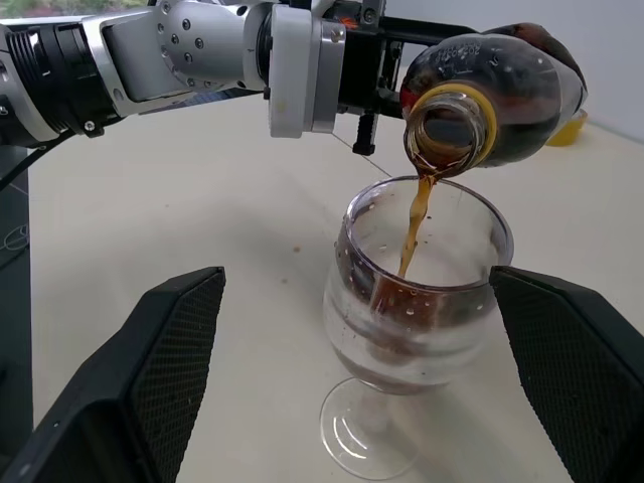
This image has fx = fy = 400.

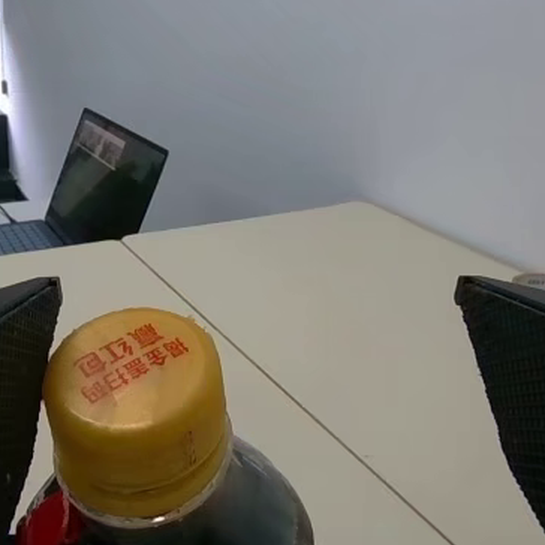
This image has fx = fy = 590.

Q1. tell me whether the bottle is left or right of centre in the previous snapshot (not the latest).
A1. right

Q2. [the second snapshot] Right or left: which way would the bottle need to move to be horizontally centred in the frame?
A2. right

